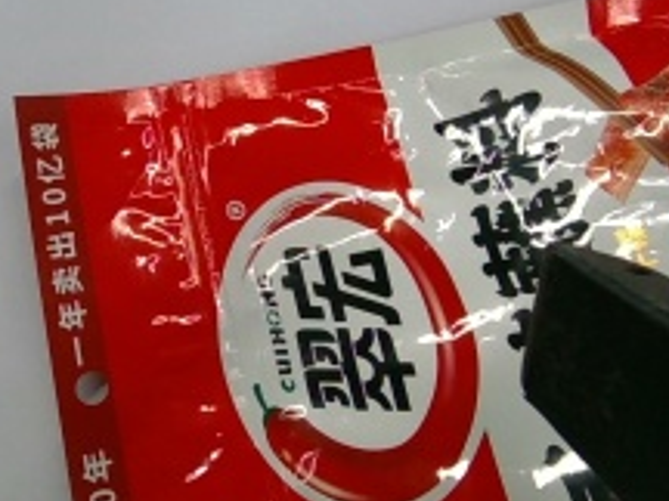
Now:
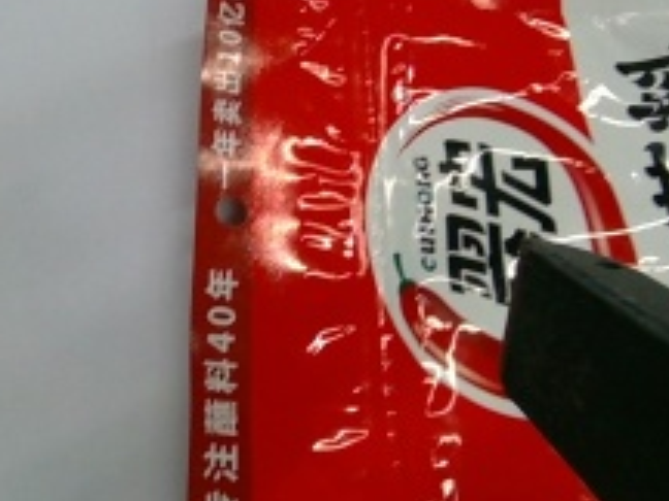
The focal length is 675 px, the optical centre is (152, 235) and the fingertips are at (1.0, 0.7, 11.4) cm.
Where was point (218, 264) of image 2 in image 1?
[89, 447]
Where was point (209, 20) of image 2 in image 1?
[29, 181]
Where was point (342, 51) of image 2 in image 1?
[167, 175]
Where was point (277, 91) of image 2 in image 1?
[111, 239]
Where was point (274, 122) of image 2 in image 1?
[114, 273]
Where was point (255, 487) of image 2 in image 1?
out of view
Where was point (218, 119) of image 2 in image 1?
[60, 291]
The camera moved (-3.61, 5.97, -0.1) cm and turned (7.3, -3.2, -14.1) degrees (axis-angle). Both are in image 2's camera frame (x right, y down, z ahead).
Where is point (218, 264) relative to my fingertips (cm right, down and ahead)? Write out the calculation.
In image 1: (89, 447)
Lens distortion: small
Without the rotation = (89, 447) rotated by (-7.3, 3.2, 14.1) degrees = (62, 525)
Shift in y = 525 − 264 = 261 px
Pixels from centre = 525 − 235 = 290 px
Depth = (focal length × move down − pixels from centre × move ahead) / shift = (675 × 5.97 − 290 × (-0.1)) / 261 = (4029.75 − (-29)) / 261 = 4058.75 / 261 = 15.6 cm
Right of the camera = (x − centre x) × depth / focal length = (218 − 152) × 15.6 / 675 = 1.5 cm
Down from the camera = (y − centre y) × depth / focal length = (264 − 235) × 15.6 / 675 = 0.7 cm
From the fingertips = (right, down, depth) − fingertips = (1.5, 0.7, 15.6) − (1.0, 0.7, 11.4) = (0.5, 0.0, 4.2) cm
Between the fingers? no
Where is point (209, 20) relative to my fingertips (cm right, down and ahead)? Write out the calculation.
In image 1: (29, 181)
Lens distortion: small
Without the rotation = (29, 181) rotated by (-7.3, 3.2, 14.1) degrees = (74, 243)
Shift in y = 243 − 20 = 223 px
Pixels from centre = 243 − 235 = 8 px
Depth = (focal length × move down − pixels from centre × move ahead) / shift = (675 × 5.97 − 8 × (-0.1)) / 223 = (4029.75 − (-0.8)) / 223 = 4030.55 / 223 = 18.1 cm
Right of the camera = (x − centre x) × depth / focal length = (209 − 152) × 18.1 / 675 = 1.5 cm
Down from the camera = (y − centre y) × depth / focal length = (20 − 235) × 18.1 / 675 = -5.8 cm
From the fingertips = (right, down, depth) − fingertips = (1.5, -5.8, 18.1) − (1.0, 0.7, 11.4) = (0.5, -6.5, 6.7) cm
Between the fingers? no
